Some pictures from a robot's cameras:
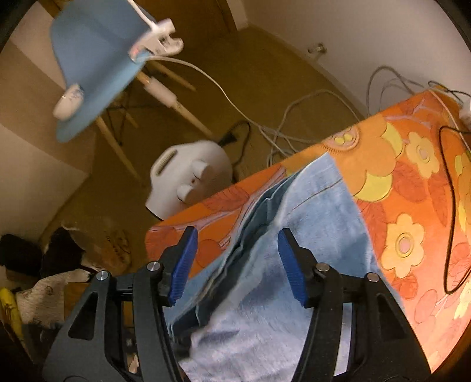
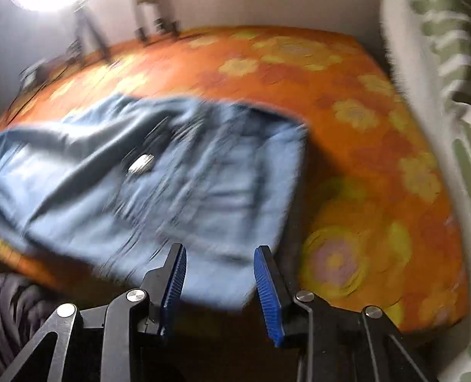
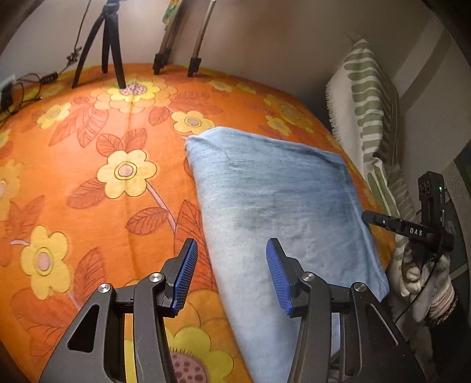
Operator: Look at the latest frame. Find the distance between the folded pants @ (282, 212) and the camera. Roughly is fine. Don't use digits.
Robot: One hundred fifty-nine millimetres
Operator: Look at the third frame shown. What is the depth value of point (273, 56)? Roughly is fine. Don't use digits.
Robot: Four hundred forty-seven millimetres
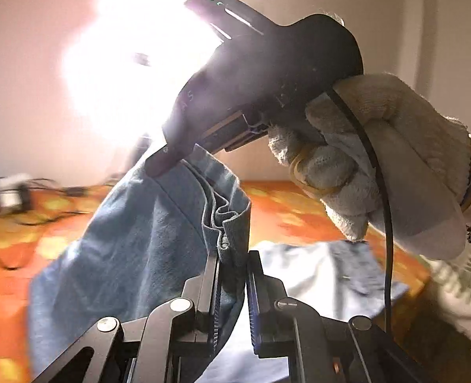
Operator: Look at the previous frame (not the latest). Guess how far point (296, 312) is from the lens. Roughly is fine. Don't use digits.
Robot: Sixty millimetres
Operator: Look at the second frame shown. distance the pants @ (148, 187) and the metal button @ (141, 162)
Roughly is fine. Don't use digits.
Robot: Thirty-one millimetres
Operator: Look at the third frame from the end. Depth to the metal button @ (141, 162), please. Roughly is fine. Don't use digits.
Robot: Two hundred eighteen millimetres
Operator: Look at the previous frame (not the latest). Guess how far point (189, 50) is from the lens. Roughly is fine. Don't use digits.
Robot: Three hundred sixty-four millimetres
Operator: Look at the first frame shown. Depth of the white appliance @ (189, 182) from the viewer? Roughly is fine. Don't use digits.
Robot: Three hundred fifty-two millimetres
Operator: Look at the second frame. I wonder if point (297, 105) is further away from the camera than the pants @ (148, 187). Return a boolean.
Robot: True
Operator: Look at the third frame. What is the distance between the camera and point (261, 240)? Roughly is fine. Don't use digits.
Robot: One hundred thirty-seven millimetres
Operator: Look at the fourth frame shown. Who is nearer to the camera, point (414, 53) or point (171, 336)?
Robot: Point (171, 336)
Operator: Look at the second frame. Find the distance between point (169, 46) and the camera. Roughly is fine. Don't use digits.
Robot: Four hundred fifty-six millimetres
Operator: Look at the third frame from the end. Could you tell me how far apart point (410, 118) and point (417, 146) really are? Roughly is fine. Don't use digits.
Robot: Sixty-two millimetres
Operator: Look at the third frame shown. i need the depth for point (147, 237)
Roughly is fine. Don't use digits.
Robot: One hundred forty-two millimetres
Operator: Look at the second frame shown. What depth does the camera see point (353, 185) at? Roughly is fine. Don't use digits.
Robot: Two hundred twenty-one millimetres
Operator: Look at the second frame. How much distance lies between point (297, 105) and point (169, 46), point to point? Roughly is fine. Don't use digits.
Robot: Three hundred fifty-seven millimetres
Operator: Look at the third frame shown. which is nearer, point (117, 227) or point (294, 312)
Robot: Point (294, 312)
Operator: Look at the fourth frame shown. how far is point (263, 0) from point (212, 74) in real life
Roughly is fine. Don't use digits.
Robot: Seven hundred thirty-four millimetres
